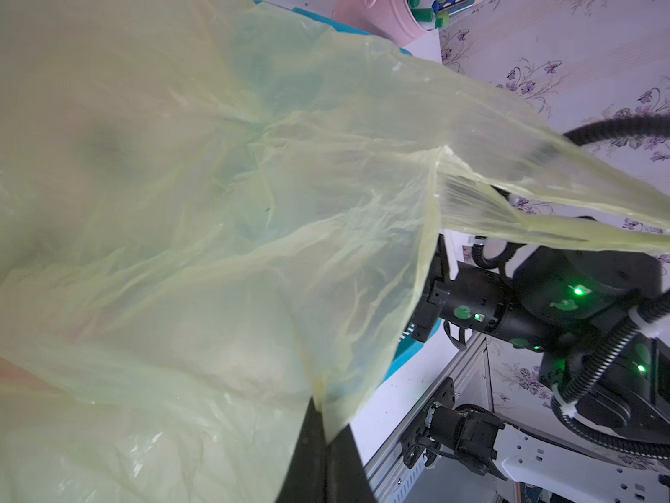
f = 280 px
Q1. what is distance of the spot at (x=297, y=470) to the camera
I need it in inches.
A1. The camera is 2.5 inches from the spot at (x=297, y=470).

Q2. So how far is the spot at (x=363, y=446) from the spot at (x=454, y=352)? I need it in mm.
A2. Looks like 329 millimetres.

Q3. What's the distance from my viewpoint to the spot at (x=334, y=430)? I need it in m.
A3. Roughly 0.076 metres.

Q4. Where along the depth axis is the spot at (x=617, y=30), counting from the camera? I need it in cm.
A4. 48.7 centimetres or so.

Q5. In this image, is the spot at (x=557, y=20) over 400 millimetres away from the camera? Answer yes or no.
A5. yes

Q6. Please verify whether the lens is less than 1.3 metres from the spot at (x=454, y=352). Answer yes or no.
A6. yes

